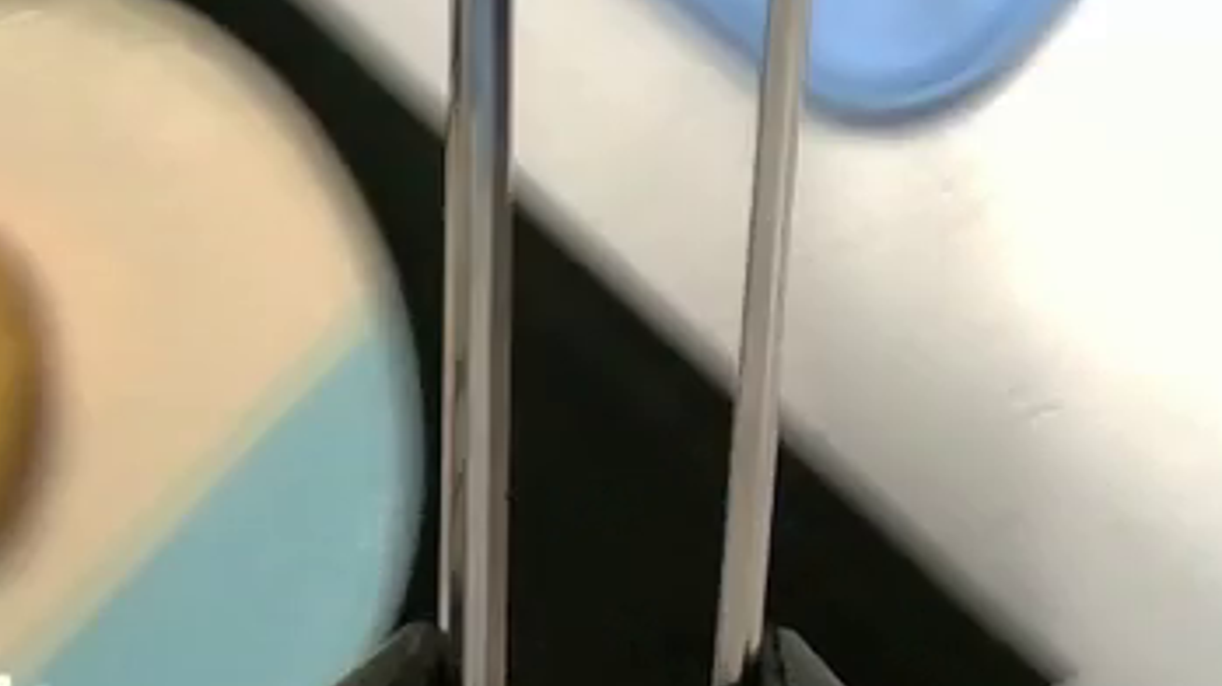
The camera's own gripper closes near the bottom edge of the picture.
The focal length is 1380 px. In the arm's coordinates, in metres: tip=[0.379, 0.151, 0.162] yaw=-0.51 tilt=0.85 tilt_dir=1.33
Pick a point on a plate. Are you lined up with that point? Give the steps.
Plate: at (194, 565)
Going straight down, the gripper lands at: (816, 540)
Offset right in the image ≈ -0.145 m
Offset up in the image ≈ -0.011 m
Image right, in the arm's axes = (cos(yaw), sin(yaw)) = (cos(-0.51), sin(-0.51)) = (0.873, -0.488)
Image up, in the arm's axes = (-sin(yaw), cos(yaw)) = (0.488, 0.873)
Move = offset right × image right + offset up × image up = -0.145 × (0.873, -0.488) + (-0.011) × (0.488, 0.873) = (-0.132, 0.061) m
Goal = tip + move = (0.379, 0.151) + (-0.132, 0.061) = (0.247, 0.212) m
Distance to move = √((-0.132)² + 0.061²) = 0.145 m
Lined up (within 0.02 m)? 0.145 ≥ 0.02, so no
